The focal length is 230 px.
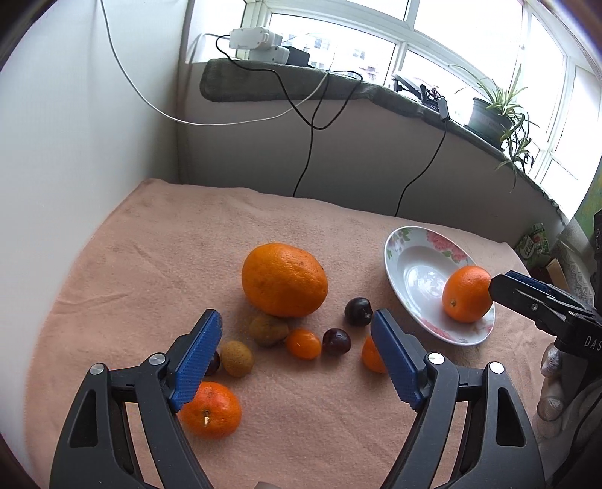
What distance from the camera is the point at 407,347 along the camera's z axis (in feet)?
0.26

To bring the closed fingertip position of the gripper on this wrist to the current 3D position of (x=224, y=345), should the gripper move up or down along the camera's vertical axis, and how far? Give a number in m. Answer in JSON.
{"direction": "down", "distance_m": 0.035}

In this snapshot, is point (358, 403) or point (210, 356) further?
point (358, 403)

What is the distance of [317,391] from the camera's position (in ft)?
0.51

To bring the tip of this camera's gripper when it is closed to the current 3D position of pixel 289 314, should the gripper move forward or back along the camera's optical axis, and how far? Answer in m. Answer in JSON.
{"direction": "forward", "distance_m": 0.044}

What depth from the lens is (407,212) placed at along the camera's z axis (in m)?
0.51

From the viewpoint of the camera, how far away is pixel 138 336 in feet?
0.50

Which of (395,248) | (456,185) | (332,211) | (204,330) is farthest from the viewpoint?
(456,185)

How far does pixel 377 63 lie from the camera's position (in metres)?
0.84

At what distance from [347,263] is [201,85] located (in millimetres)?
390

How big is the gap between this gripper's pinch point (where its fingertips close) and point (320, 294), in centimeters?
5.0

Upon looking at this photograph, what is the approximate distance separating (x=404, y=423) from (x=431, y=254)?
22.5 centimetres

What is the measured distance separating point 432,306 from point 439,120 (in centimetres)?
38.4

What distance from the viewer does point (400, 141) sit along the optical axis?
1.299ft

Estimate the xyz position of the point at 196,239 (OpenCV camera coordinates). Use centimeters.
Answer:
(-11.2, -1.2, 24.3)

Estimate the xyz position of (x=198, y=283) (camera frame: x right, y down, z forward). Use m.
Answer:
(-0.093, 0.031, 0.205)

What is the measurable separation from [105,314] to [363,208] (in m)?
0.50

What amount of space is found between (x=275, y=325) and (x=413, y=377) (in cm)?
12.4

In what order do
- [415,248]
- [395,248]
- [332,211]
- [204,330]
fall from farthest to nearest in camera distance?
[332,211], [415,248], [395,248], [204,330]

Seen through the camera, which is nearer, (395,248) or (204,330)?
(204,330)

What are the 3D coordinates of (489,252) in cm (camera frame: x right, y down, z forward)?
(40.3, 0.4, 36.0)

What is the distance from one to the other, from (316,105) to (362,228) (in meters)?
0.24

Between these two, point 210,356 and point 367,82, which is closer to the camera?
point 210,356

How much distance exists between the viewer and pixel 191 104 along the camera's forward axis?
34.5 centimetres

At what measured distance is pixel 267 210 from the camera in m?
0.30

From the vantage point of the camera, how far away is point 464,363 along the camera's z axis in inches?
7.12

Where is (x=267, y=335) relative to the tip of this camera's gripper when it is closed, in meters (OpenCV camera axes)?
(-0.022, 0.031, 0.038)
